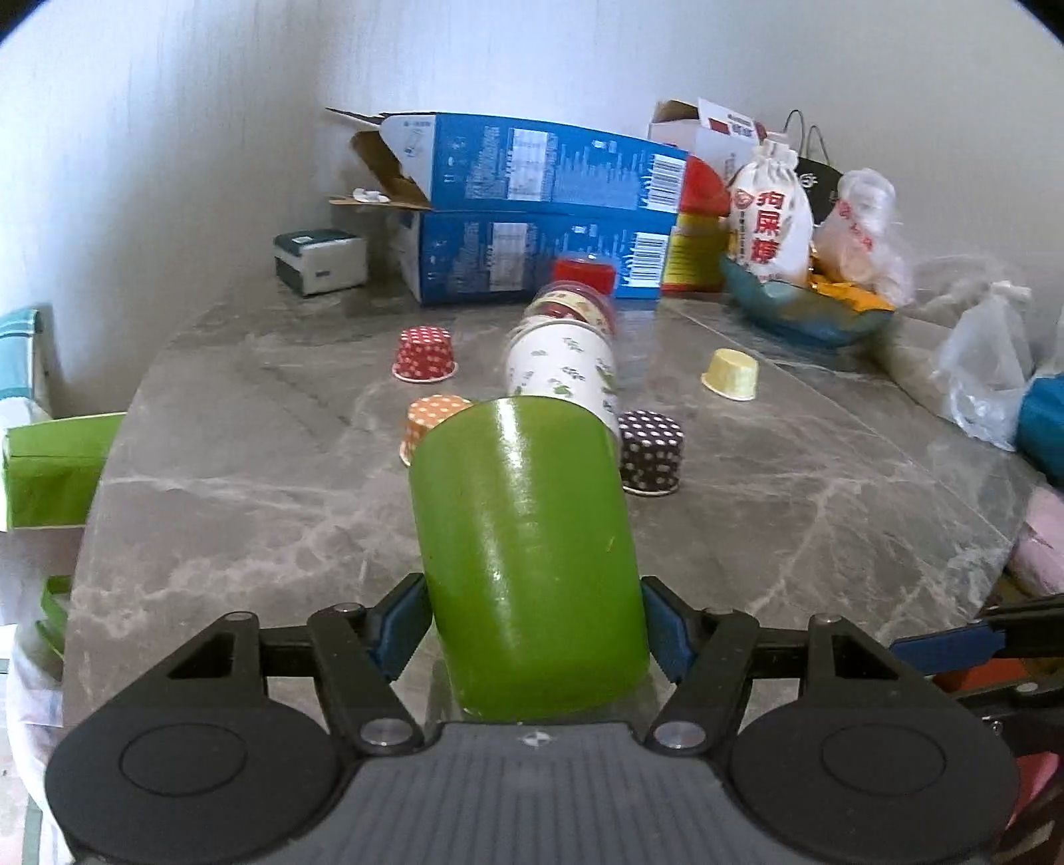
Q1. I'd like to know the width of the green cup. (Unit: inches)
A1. 2.1 inches.

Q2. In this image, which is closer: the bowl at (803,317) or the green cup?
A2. The green cup.

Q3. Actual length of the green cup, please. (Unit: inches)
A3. 3.1 inches.

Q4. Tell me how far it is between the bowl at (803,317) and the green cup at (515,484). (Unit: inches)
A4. 19.9 inches.

